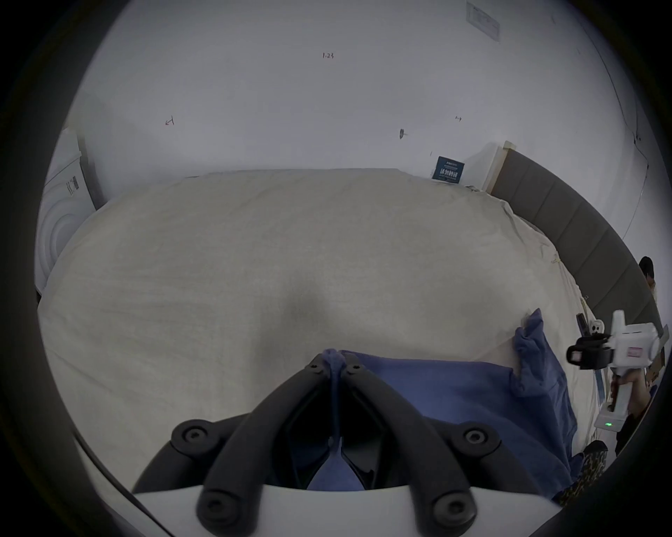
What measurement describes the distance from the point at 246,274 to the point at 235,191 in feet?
1.168

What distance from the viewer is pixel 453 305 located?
29.9 centimetres

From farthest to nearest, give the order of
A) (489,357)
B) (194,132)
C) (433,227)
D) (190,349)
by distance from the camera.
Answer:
(194,132) → (433,227) → (489,357) → (190,349)

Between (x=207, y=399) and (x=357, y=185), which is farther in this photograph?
(x=357, y=185)

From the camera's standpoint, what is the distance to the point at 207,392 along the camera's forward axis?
0.171 m

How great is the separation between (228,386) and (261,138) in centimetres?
80.9

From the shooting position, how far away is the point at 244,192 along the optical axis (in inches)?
19.85

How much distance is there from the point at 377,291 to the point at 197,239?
365 millimetres

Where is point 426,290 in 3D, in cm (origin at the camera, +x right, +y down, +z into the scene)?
(15.3, 3.7, 31.5)

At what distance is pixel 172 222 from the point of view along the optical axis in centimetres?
37.6

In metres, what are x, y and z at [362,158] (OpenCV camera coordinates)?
(0.111, -0.473, 0.757)

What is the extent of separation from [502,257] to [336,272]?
464 millimetres

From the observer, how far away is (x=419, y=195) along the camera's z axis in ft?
2.005

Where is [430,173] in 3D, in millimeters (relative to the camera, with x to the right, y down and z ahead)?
(461, -471, 834)

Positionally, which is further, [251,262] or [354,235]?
[354,235]

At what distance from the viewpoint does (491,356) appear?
0.235m

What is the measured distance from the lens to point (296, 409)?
2.46 inches

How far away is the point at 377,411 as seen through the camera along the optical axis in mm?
61

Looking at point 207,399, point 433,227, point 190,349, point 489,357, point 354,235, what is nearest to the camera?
point 207,399

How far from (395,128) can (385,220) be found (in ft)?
1.759

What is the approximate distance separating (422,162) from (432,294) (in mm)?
766

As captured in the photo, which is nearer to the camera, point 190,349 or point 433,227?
point 190,349

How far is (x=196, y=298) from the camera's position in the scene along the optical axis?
0.825 ft
